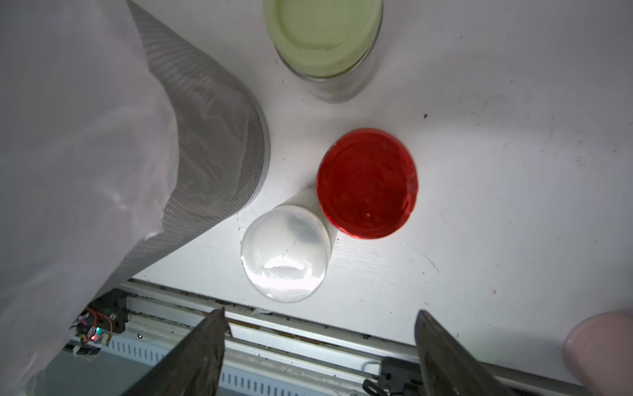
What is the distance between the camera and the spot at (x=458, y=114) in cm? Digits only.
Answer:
23.8
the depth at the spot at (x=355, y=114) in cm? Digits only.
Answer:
25.5
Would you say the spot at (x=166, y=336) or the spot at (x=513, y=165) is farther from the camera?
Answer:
spot at (x=166, y=336)
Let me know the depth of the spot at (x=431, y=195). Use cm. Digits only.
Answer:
25.4
